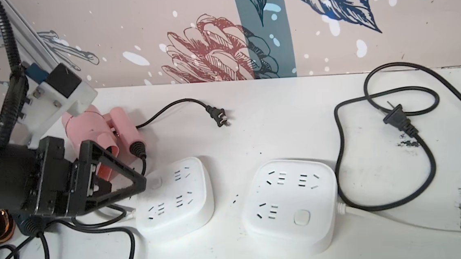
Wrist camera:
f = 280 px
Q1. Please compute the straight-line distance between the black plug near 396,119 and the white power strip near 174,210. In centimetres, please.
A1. ~30.0 centimetres

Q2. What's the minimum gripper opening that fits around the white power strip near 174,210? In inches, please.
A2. Around 4.0 inches across.

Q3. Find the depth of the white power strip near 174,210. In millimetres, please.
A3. Around 338 millimetres.

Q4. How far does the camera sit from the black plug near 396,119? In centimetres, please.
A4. The camera is 35.0 centimetres from the black plug near 396,119.

